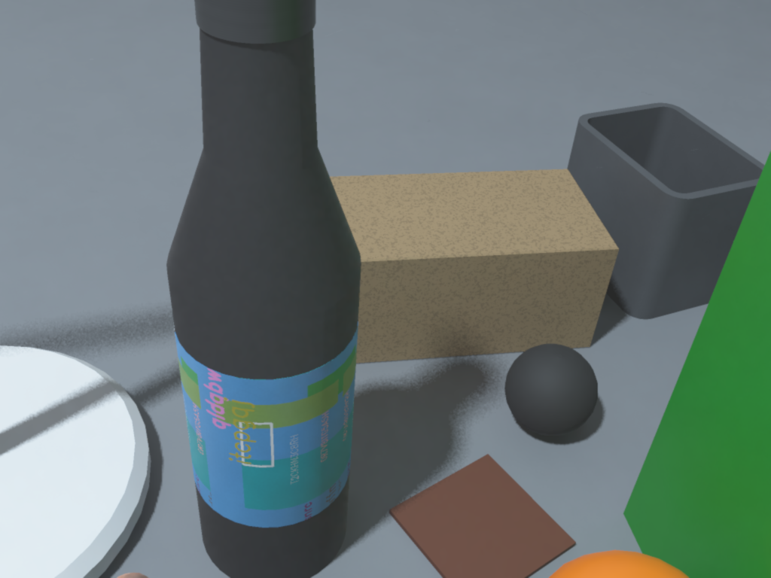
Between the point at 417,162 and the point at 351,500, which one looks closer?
the point at 351,500

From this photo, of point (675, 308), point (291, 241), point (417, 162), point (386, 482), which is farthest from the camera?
point (417, 162)

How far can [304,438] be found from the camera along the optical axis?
10.59 inches

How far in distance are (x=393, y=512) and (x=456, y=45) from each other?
1.696 feet

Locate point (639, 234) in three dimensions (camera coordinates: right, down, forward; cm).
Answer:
(13.6, -2.9, 43.8)

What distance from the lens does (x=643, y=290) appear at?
0.450 meters

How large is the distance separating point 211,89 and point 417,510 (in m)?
0.209

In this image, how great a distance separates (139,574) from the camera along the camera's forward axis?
24.8cm

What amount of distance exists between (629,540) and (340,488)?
130 millimetres

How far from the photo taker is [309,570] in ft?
1.049

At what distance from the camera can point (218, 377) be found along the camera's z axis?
0.249 metres

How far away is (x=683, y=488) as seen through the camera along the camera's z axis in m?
0.306

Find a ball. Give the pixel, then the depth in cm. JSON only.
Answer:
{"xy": [551, 389], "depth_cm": 36.2}

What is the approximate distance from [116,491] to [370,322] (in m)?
0.140

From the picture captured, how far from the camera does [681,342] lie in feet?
1.468

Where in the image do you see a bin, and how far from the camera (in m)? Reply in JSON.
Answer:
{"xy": [658, 218], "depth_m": 0.423}

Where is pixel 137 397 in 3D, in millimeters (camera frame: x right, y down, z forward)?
(-119, 52, 391)

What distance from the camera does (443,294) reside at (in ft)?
1.306

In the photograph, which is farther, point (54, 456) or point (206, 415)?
point (54, 456)
